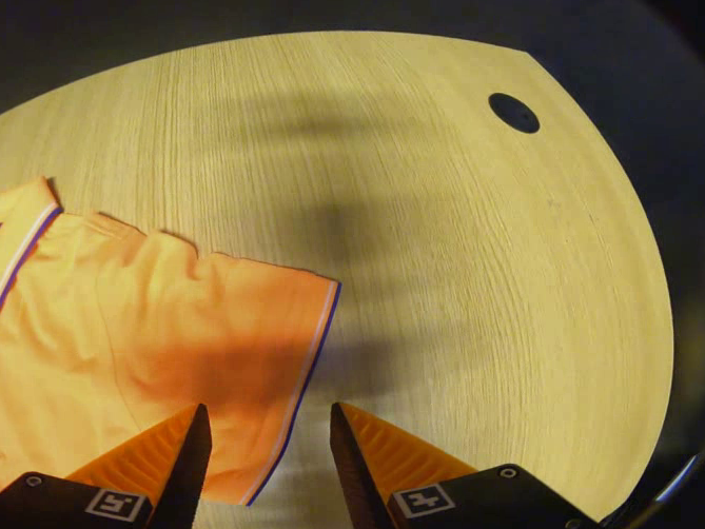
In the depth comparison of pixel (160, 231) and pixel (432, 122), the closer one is pixel (160, 231).
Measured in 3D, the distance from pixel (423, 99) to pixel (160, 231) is 23.4 centimeters.
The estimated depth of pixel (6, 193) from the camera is 15.6 centimeters.
